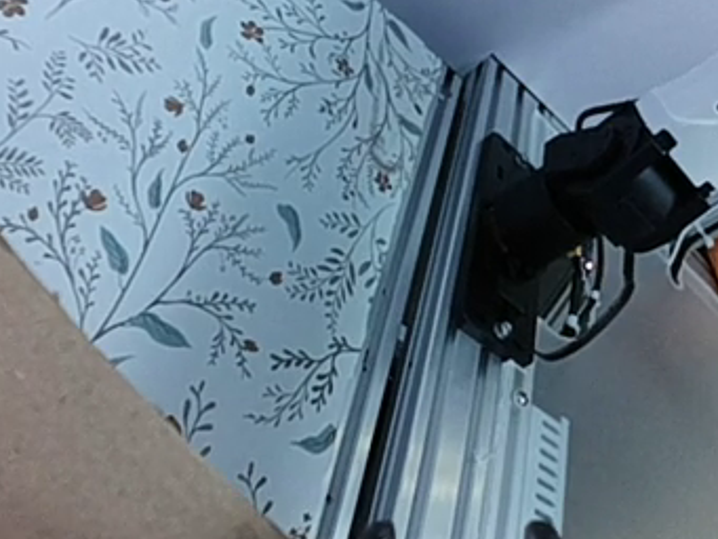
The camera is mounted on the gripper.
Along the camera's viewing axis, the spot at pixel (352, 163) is 449 millimetres out.
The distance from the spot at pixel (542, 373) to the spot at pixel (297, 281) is 198 millimetres.
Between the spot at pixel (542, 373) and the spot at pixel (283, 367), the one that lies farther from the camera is the spot at pixel (542, 373).
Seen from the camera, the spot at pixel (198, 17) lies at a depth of 413 millimetres.
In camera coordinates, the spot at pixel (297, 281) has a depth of 379 millimetres.
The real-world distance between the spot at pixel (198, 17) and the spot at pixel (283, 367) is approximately 217 millimetres.
